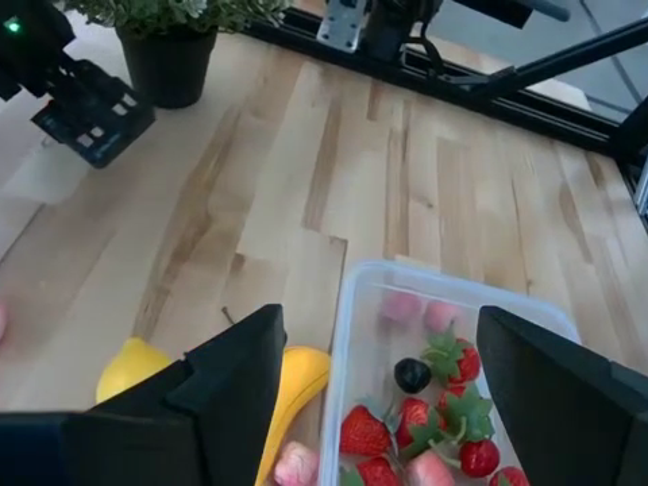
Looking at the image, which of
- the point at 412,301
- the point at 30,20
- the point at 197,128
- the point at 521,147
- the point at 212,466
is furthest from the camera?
the point at 521,147

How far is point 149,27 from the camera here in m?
0.337

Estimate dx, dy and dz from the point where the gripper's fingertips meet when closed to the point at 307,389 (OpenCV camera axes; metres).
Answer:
(-0.025, 0.070, 0.160)

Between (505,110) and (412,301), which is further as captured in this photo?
(505,110)

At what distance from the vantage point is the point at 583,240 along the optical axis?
0.467 metres

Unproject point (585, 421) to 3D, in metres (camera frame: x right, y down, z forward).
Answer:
(0.040, 0.027, 0.064)

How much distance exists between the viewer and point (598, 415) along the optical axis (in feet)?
0.202

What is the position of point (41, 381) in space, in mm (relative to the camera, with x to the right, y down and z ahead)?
(-164, 81, 258)

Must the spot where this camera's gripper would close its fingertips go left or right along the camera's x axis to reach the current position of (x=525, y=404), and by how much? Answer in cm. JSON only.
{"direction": "right", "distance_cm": 2.4}

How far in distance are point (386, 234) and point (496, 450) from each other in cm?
19.7

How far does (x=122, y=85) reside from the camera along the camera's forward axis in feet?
0.937

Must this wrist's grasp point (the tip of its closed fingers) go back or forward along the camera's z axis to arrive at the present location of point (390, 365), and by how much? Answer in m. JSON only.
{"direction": "forward", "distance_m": 0.210}

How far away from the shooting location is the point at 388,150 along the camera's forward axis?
47.6 cm

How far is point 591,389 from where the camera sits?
63 mm

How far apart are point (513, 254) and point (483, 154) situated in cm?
15.1

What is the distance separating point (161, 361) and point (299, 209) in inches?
7.27

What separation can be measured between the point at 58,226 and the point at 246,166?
15.8 centimetres

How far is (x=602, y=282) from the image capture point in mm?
433

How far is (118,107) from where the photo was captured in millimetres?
282

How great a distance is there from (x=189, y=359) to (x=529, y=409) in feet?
0.206

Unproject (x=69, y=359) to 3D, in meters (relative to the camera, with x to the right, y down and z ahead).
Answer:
(-0.155, 0.071, 0.270)

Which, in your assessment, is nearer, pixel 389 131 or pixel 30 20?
pixel 30 20

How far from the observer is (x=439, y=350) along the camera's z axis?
1.024 ft

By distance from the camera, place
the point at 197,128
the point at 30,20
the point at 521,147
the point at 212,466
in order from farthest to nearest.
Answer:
1. the point at 521,147
2. the point at 197,128
3. the point at 30,20
4. the point at 212,466

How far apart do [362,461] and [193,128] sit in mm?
324

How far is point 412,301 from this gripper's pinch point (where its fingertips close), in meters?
0.228

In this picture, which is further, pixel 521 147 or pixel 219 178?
pixel 521 147
